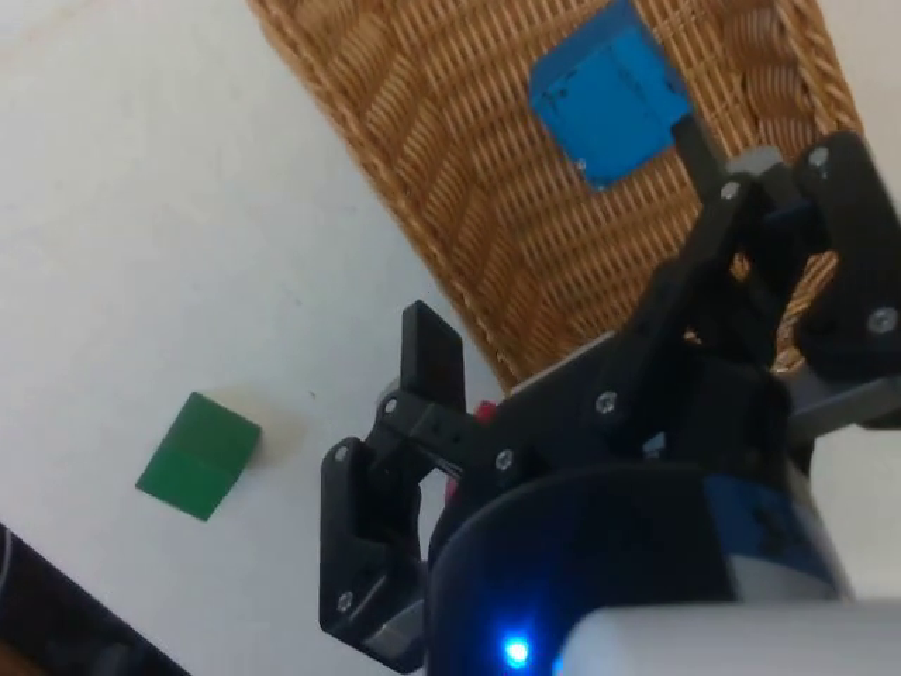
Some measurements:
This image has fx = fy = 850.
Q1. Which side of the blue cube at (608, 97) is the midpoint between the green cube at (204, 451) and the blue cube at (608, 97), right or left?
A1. left

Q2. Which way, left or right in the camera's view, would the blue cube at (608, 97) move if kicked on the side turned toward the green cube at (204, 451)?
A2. right

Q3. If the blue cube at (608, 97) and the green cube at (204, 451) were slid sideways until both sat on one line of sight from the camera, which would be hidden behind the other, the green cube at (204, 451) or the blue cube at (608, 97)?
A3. the green cube

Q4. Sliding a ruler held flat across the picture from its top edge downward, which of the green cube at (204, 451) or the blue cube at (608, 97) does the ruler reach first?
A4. the blue cube

